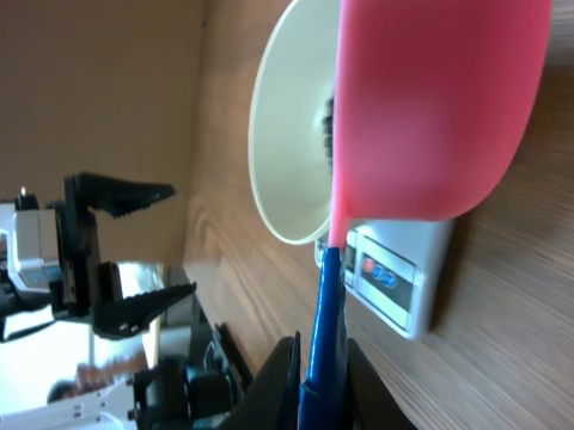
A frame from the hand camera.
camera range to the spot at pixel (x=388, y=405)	61 millimetres
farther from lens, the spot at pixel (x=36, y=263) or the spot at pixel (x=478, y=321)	the spot at pixel (x=36, y=263)
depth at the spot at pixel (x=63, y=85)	863 millimetres
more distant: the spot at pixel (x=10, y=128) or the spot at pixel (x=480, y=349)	the spot at pixel (x=10, y=128)
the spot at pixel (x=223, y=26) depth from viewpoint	789 millimetres
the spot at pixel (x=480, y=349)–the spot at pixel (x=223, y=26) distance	762 millimetres
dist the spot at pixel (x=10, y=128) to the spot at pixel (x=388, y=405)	1006 millimetres
